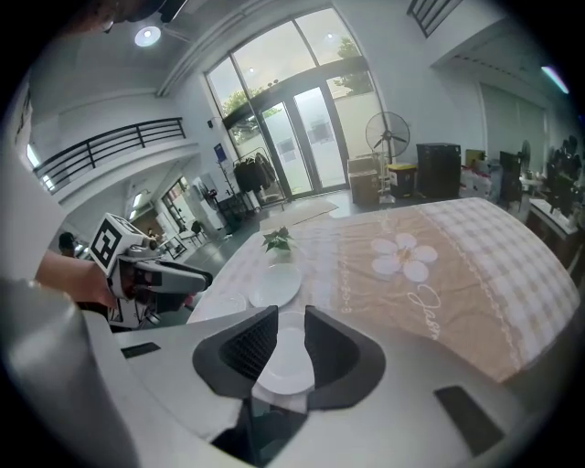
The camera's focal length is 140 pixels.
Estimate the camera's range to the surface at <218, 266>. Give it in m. approximately 2.00 metres
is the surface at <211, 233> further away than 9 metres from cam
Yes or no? no
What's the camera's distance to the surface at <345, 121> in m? approximately 2.19 metres
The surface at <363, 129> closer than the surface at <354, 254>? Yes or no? no
